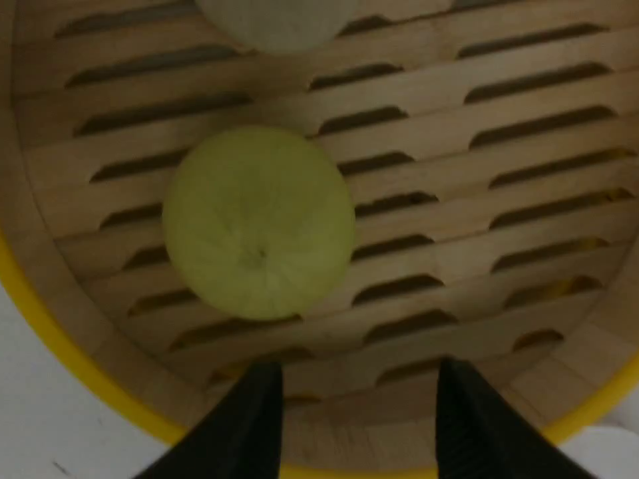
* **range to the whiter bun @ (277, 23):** 197 millimeters.
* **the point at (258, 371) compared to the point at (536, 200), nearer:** The point at (258, 371).
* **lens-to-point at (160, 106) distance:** 192 millimeters.
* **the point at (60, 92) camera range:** 185 millimeters.
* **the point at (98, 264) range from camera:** 188 millimeters.
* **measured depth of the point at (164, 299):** 192 millimeters.
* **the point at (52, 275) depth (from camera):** 177 millimeters.
